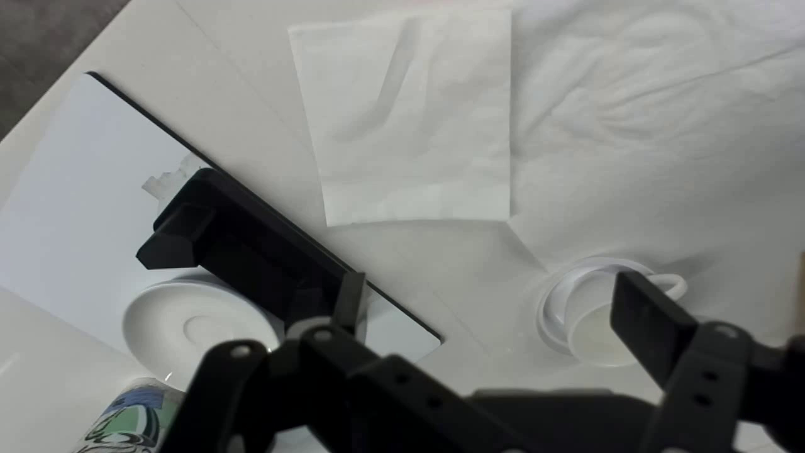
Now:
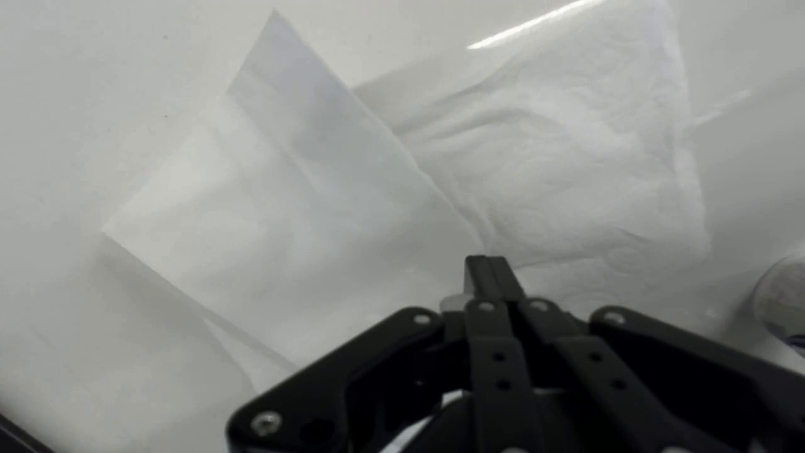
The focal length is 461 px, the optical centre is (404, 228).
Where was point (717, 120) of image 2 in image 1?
out of view
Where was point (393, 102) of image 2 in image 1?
out of view
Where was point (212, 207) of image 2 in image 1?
[448, 53]
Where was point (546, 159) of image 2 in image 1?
out of view
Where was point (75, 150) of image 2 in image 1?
[343, 23]
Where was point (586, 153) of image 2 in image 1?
out of view
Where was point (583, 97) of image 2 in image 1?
out of view
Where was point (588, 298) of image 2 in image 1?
out of view
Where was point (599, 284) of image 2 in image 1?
out of view
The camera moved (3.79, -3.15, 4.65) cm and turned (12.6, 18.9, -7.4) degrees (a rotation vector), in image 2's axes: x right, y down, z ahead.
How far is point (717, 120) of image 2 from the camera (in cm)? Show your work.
Same point in image 1: out of view, so can't triangulate
Depth: about 25.9 cm
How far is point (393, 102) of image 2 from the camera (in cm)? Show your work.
Same point in image 1: out of view, so can't triangulate
Depth: about 22.1 cm
